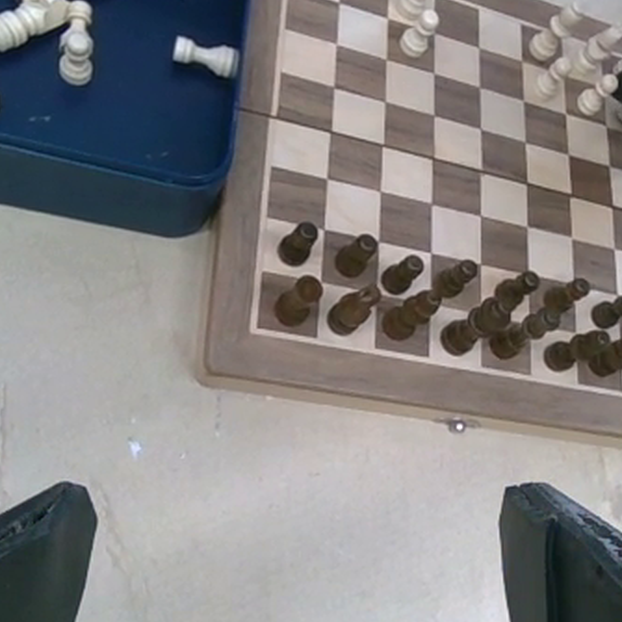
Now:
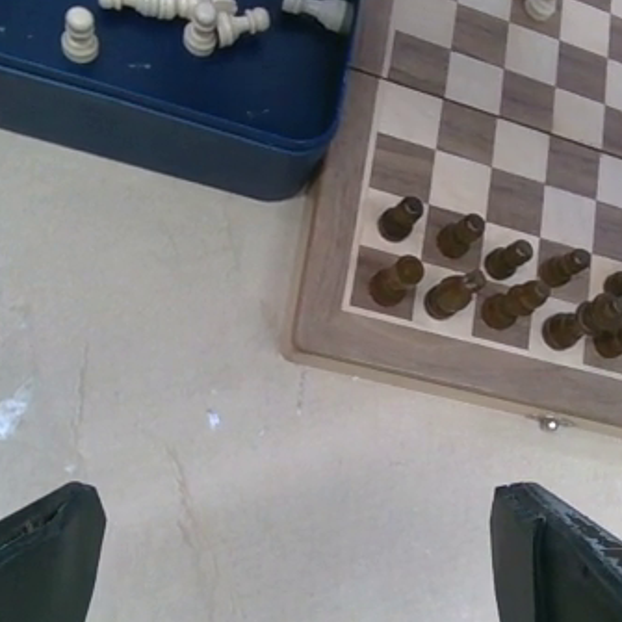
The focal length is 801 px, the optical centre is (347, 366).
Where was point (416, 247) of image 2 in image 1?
[315, 269]
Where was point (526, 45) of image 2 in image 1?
[404, 80]
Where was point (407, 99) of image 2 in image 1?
[297, 135]
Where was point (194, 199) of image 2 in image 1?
[101, 240]
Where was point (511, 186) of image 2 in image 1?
[400, 208]
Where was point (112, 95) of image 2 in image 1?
[15, 145]
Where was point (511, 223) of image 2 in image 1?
[403, 242]
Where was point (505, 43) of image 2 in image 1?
[385, 79]
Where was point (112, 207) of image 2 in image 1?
[21, 252]
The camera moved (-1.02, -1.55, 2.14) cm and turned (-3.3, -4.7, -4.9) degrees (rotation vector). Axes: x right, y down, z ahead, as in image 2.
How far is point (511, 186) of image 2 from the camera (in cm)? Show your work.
Same point in image 1: (400, 208)
Lens distortion: small
Corrected for the turn = (400, 208) rotated by (3.3, 4.7, 4.9) degrees = (483, 166)
Parallax in x = 483 − 511 = -28 px
Pixels from centre = 483 − 347 = 136 px
Depth = (focal length × move right − pixels from centre × move ahead) ÷ parallax = (801 × (-1.02) − 136 × 2.14) ÷ (-28) = (-817.02 − 291.04) ÷ (-28) = -1108.06 ÷ (-28) = 39.6 cm
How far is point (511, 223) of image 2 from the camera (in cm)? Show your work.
Same point in image 1: (403, 242)
Lens distortion: small
Corrected for the turn = (403, 242) rotated by (3.3, 4.7, 4.9) degrees = (483, 201)
Parallax in x = 483 − 511 = -28 px
Pixels from centre = 483 − 347 = 136 px
Depth = (focal length × move right − pixels from centre × move ahead) ÷ parallax = (801 × (-1.02) − 136 × 2.14) ÷ (-28) = (-817.02 − 291.04) ÷ (-28) = -1108.06 ÷ (-28) = 39.6 cm
